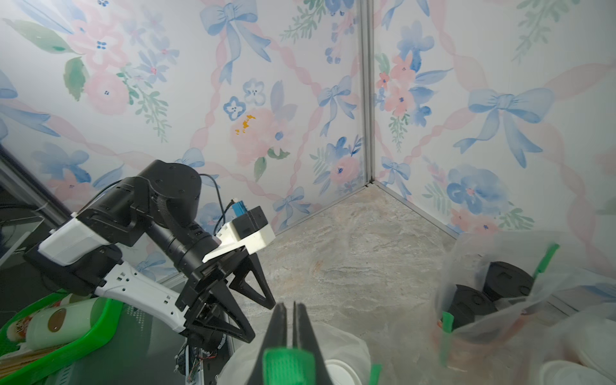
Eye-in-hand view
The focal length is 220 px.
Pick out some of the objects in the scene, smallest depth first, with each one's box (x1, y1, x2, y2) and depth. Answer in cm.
black cup lid: [448, 285, 497, 330], 36.4 cm
black cup lid: [483, 261, 534, 301], 37.8 cm
white bottle: [26, 298, 106, 350], 61.1 cm
green plastic basket: [0, 293, 123, 385], 63.0 cm

